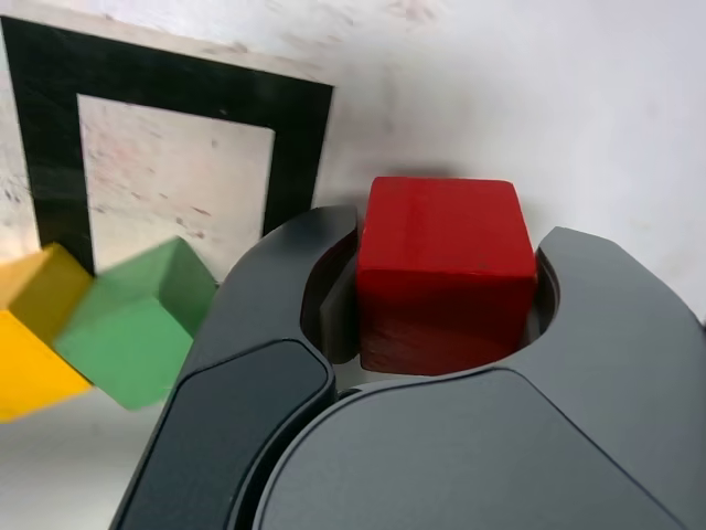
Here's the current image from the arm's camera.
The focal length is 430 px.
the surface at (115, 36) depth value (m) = 0.126
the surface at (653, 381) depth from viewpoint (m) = 0.061
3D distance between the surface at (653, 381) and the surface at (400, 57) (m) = 0.121
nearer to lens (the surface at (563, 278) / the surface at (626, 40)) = surface at (563, 278)
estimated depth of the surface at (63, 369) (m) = 0.142
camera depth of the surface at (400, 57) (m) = 0.143
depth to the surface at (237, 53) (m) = 0.133
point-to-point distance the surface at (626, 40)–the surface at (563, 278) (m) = 0.116
